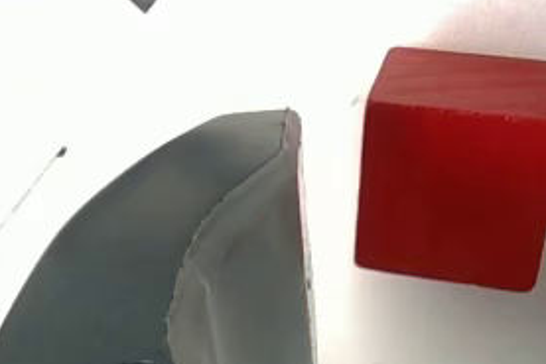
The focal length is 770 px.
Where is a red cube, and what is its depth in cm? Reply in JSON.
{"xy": [462, 166], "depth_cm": 15.5}
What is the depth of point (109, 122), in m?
0.220
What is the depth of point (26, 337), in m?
0.080
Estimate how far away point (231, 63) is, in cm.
20.3
